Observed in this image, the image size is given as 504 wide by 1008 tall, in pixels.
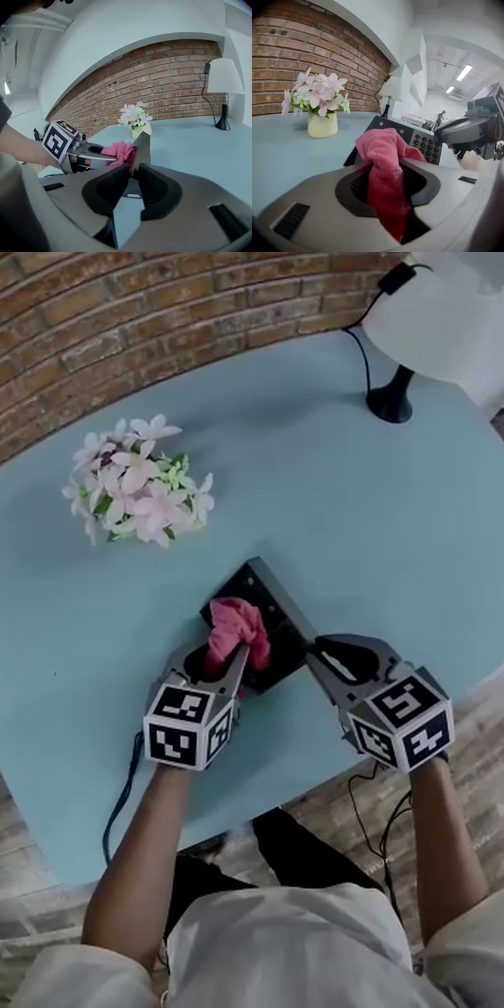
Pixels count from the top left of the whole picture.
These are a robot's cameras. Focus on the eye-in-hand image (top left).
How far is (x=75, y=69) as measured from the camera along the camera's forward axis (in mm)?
672

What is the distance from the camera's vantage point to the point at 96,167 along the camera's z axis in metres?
0.156

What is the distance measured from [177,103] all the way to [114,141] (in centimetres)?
56.1

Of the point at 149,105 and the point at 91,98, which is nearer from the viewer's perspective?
the point at 149,105

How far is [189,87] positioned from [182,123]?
307 mm

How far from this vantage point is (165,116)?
582 mm

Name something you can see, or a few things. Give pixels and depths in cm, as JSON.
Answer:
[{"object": "cloth", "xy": [120, 151], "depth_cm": 18.1}]

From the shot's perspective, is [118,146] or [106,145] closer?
[118,146]

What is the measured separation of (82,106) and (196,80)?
1328 mm

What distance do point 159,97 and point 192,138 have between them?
1.385 ft

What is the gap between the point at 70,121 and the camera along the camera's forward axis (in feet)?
4.424

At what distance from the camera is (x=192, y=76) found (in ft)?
1.201

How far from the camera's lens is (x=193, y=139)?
0.245 meters

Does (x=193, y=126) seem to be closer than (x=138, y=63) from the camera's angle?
Yes

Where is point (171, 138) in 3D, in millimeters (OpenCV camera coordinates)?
(217, 61, 309)

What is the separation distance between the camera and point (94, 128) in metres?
1.048

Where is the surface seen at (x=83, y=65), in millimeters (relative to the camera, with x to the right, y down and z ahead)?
(-468, -632, 603)

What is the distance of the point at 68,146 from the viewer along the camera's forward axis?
128 mm
